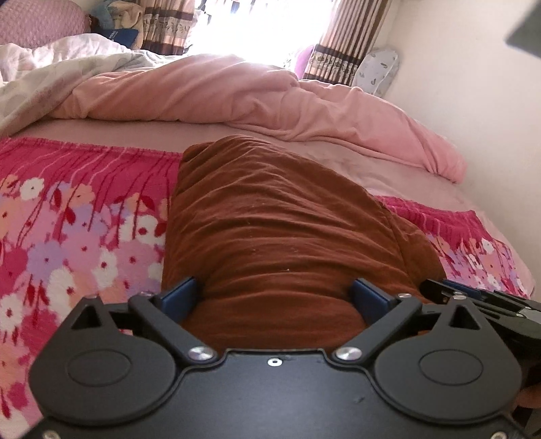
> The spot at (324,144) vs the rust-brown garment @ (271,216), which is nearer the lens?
rust-brown garment @ (271,216)
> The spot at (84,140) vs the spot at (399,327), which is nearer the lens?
spot at (399,327)
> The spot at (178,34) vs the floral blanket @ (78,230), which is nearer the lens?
floral blanket @ (78,230)
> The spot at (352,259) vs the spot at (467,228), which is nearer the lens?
spot at (352,259)
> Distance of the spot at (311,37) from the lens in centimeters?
199.7
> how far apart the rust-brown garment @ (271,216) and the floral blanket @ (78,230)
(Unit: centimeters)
22.2
